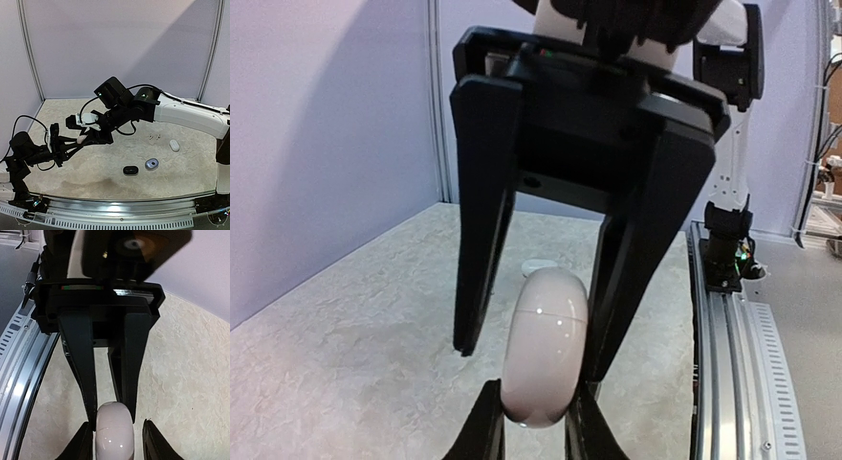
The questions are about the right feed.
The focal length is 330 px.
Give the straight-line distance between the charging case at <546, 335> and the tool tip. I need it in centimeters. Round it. about 3cm
